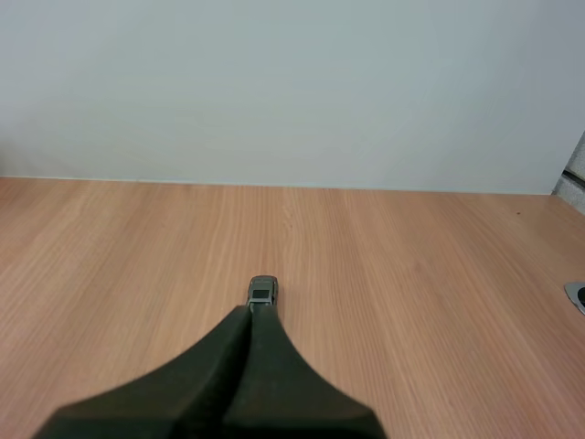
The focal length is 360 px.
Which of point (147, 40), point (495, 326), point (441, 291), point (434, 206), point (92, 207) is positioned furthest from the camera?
point (434, 206)

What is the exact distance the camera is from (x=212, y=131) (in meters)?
0.459

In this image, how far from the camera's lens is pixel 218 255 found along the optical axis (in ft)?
1.238

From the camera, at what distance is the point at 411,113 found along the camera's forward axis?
459mm

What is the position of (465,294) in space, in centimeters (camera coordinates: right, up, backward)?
(17.0, -7.1, -35.1)

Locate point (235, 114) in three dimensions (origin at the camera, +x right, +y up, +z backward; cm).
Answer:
(-7.5, 13.7, -44.7)

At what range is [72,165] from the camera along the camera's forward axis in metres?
0.478

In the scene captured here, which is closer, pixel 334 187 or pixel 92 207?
pixel 92 207

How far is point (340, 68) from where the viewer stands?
421mm

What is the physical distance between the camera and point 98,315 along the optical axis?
0.301 m

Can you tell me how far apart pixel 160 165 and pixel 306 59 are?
0.783 ft

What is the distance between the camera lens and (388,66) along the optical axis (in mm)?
423

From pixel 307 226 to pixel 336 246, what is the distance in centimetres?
5.0

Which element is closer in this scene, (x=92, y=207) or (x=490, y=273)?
(x=490, y=273)

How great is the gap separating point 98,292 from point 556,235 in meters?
0.534

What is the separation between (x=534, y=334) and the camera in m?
0.314

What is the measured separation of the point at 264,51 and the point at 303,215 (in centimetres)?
19.9

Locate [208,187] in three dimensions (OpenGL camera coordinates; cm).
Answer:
(-12.1, 4.9, -49.8)

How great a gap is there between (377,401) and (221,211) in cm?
28.5

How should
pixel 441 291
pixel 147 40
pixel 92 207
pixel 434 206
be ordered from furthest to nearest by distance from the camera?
pixel 434 206 → pixel 92 207 → pixel 147 40 → pixel 441 291

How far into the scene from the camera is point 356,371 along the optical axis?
0.272 m

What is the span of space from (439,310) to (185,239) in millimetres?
274

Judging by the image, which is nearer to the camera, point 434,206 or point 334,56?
point 334,56
